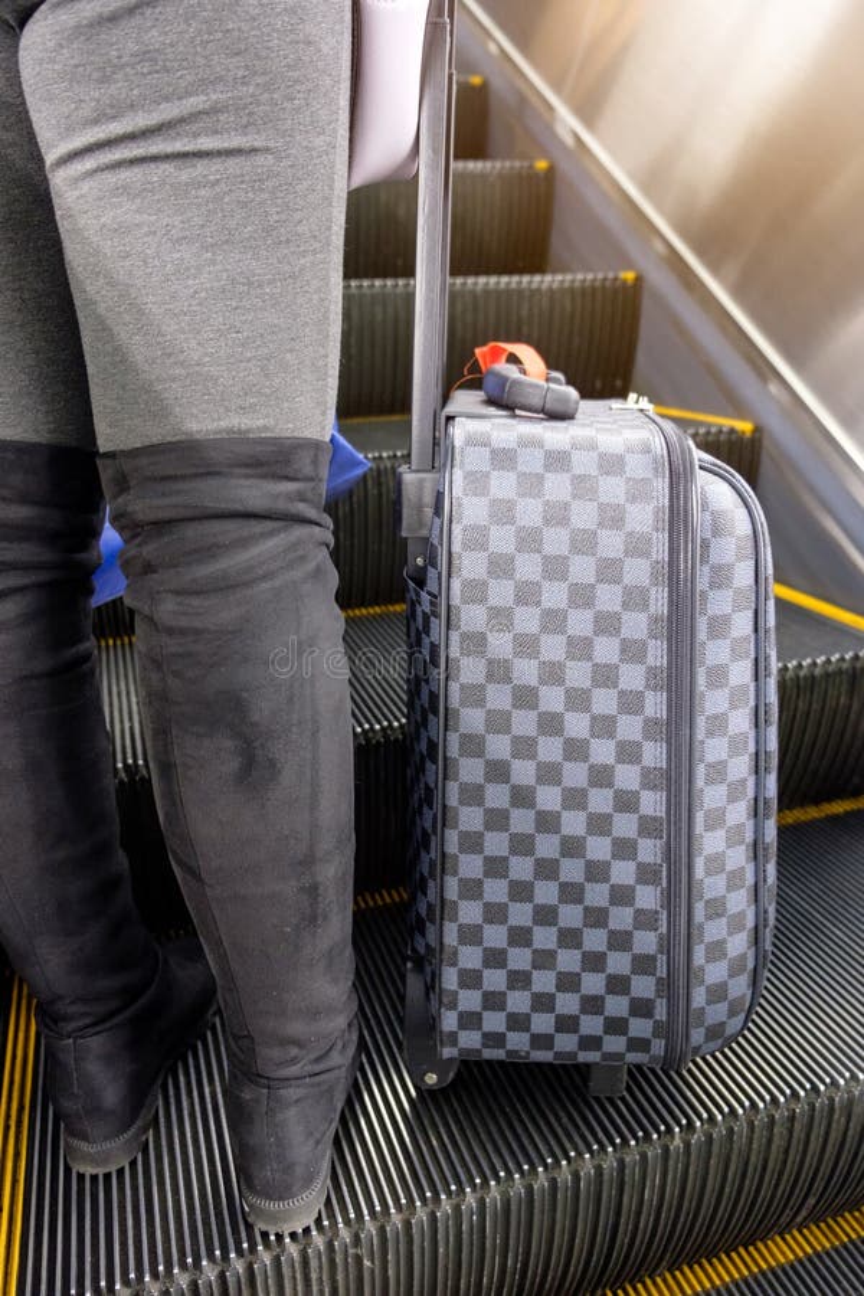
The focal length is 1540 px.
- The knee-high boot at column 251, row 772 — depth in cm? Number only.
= 103.4
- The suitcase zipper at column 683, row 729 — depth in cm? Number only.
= 117.7
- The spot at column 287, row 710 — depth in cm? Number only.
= 103.9
